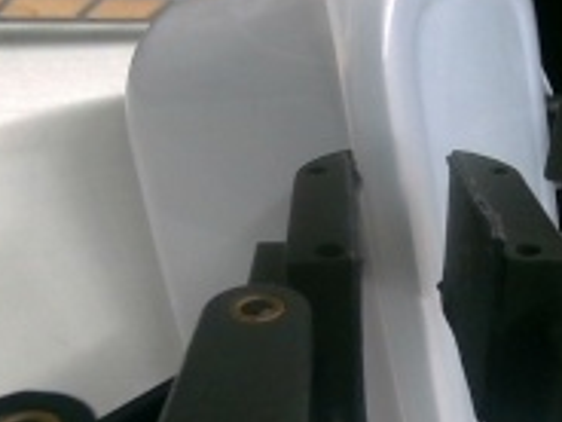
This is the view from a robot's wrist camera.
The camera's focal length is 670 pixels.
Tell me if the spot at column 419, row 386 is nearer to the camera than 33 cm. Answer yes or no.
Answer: Yes.
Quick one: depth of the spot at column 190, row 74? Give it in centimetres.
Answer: Approx. 18.3 cm.
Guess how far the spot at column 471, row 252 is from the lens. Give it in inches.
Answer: Approx. 3.6 in.
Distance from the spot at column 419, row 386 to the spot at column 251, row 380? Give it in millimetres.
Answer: Approx. 85 mm.
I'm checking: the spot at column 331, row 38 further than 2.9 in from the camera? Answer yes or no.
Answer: Yes.
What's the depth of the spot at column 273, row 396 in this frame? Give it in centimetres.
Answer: Approx. 6.1 cm.
